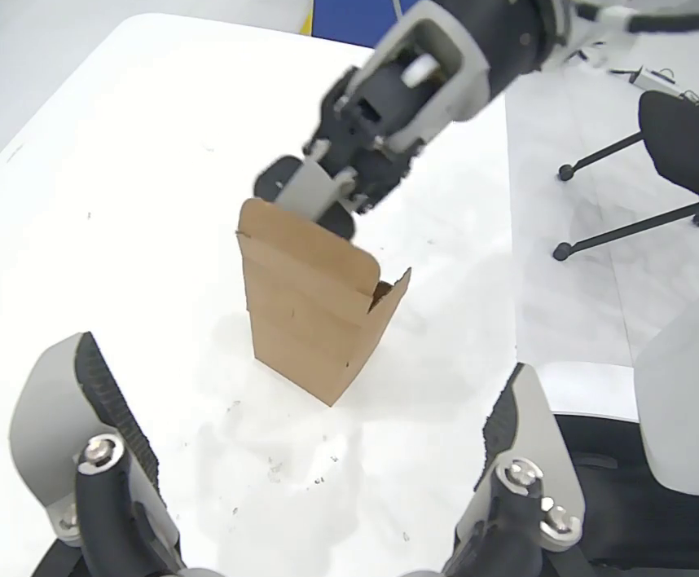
1. please estimate depth for the brown cardboard carton located at (x=299, y=310)
0.232 m
2. Depth order question: does the spot at pixel (x=171, y=271) come after the spot at pixel (x=111, y=527) going away from the camera?
Yes
3. Can you tell how far the spot at pixel (x=297, y=561) is from the camera?
0.244 m
4. The spot at pixel (x=561, y=199) further away than the spot at pixel (x=67, y=6)?
No
